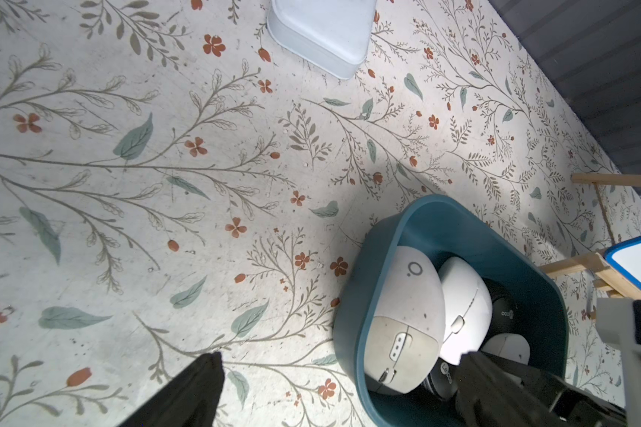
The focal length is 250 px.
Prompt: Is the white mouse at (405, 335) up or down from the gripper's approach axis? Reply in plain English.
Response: To aim directly at the white mouse at (405, 335), the end effector must shift, in its own frame, down.

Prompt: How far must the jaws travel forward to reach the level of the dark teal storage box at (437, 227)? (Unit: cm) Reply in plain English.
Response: 15.2 centimetres more.

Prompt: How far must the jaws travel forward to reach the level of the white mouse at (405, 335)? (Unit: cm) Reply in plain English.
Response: 5.8 centimetres more.

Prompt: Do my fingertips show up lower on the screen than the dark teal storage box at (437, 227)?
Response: Yes.

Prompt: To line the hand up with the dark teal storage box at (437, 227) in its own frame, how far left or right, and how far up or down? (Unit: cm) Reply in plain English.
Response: Move the gripper 9.7 centimetres to the right and 2.5 centimetres down.

